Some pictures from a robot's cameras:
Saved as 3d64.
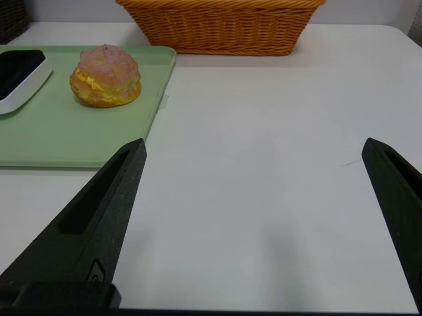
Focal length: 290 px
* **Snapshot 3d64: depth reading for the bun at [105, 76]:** 0.323 m
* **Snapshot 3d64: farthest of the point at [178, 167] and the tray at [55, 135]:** The tray at [55, 135]
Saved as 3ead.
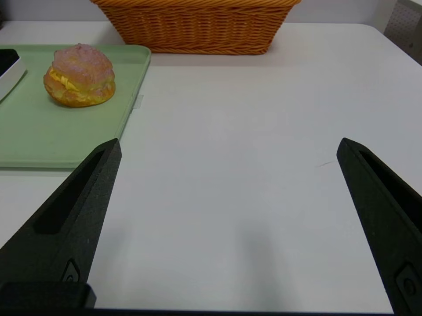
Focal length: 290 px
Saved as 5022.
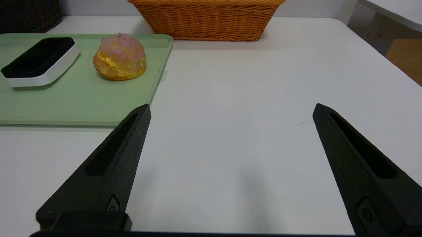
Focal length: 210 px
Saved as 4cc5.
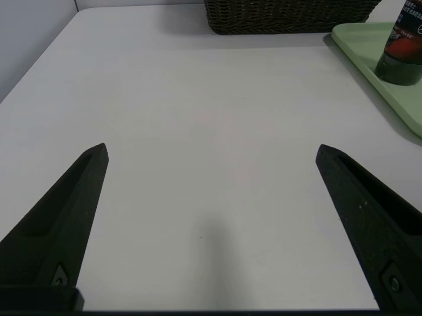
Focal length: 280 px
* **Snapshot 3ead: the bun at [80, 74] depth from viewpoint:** 0.310 m
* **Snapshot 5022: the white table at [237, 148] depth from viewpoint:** 0.238 m
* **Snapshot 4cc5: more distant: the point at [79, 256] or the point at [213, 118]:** The point at [213, 118]
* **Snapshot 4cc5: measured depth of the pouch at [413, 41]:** 0.305 m
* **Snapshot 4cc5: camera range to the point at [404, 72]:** 0.325 m
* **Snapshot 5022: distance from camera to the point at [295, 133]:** 0.255 m
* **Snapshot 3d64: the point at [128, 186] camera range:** 0.101 m
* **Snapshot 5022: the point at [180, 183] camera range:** 0.206 m
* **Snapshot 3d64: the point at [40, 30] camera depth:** 0.563 m
